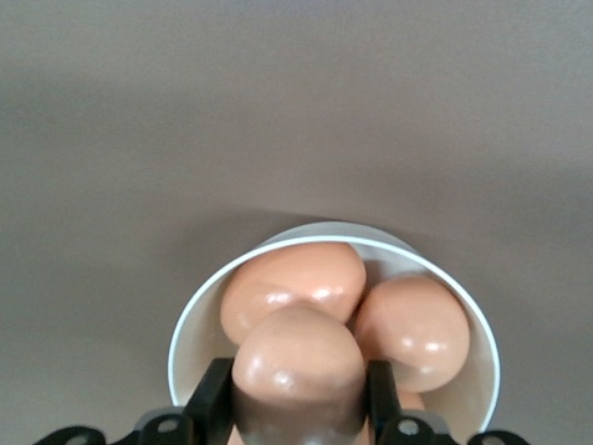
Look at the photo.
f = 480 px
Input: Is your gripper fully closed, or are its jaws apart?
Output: Its jaws are apart.
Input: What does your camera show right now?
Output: Your black gripper's jaws are on either side of a smooth brown egg, with more eggs in a round white container on a plain grey surface.
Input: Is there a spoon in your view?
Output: No, there isn't.
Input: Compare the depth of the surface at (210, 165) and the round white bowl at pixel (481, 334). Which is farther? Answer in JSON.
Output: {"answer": "surface at (210, 165)"}
